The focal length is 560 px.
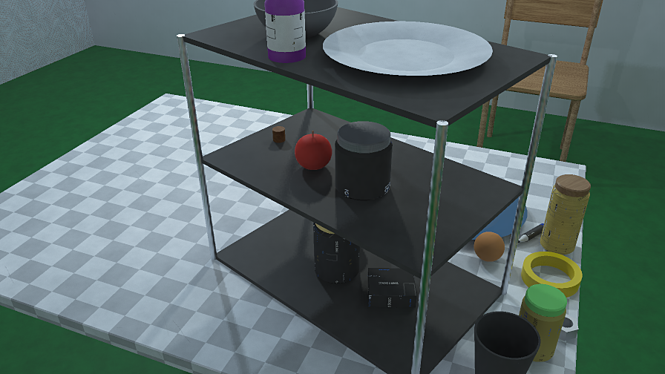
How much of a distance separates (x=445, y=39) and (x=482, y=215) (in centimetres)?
26.0

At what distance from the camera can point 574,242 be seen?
1.082 metres

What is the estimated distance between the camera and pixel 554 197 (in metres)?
1.051

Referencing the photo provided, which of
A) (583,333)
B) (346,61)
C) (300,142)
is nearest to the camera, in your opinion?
(346,61)

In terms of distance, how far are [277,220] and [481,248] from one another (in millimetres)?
417

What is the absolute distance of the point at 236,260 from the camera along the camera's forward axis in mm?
1076

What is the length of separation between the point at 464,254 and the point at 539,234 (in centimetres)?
17.8

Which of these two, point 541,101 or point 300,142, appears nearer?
point 541,101

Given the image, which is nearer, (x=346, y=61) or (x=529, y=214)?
(x=346, y=61)

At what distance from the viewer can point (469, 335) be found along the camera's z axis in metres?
0.924

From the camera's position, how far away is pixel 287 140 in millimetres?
1030

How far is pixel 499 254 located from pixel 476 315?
153mm

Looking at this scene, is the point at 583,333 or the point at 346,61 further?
the point at 583,333

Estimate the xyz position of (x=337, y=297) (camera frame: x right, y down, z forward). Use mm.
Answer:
(8, 194, 989)

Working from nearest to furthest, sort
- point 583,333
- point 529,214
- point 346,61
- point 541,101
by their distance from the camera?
point 346,61
point 541,101
point 529,214
point 583,333

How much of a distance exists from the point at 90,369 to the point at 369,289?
1.210 m

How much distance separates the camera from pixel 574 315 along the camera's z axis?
96.3cm

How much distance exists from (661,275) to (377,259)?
1565 millimetres

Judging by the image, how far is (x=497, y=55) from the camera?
0.780 m

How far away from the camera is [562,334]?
91.0 cm

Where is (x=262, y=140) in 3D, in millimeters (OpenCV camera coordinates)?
(-128, -85, 1031)

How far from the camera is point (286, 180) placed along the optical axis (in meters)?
0.912

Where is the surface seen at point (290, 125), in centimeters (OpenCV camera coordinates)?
(-8.1, -11.9, 108.5)
